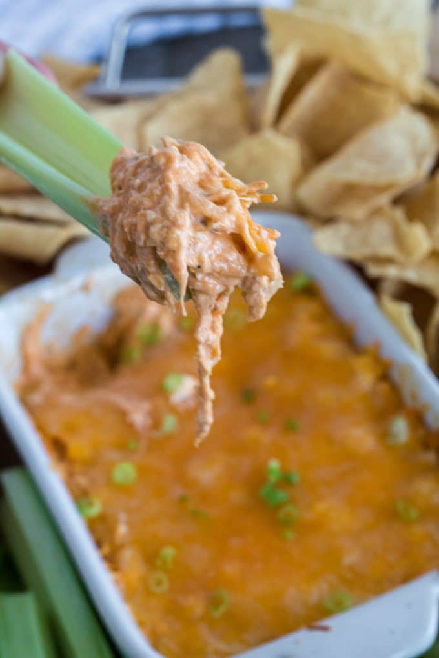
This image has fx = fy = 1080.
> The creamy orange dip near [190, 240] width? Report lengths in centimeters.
4.7 cm.
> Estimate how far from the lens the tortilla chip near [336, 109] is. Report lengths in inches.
18.8 in.
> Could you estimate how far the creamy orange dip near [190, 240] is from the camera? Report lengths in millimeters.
297 mm.
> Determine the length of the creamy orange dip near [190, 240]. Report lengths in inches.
3.1 in.
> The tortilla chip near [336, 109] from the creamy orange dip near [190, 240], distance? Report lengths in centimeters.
20.3 cm.
